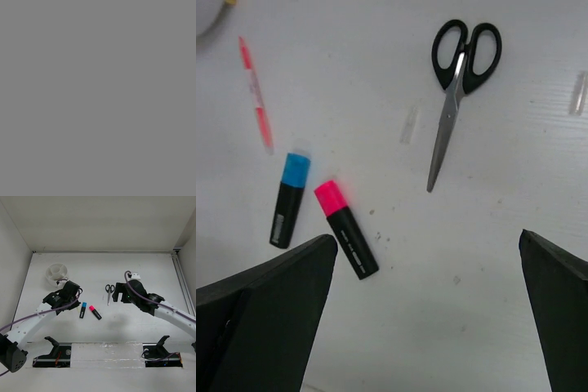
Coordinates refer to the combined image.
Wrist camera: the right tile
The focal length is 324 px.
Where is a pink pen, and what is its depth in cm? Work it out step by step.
Position in the image: (256, 93)
Opposite edges: (242, 38), (270, 154)
Span in pixels = √((270 − 242)² + (154 − 38)²) = 119 px
Real span ≈ 14.5 cm
Depth = focal length × real span ÷ span in pixels = 324 × 14.5 ÷ 119 = 39.5 cm
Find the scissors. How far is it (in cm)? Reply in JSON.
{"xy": [455, 82], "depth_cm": 29.3}
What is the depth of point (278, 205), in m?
0.348
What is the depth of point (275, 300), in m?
0.095
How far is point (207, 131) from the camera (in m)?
0.398
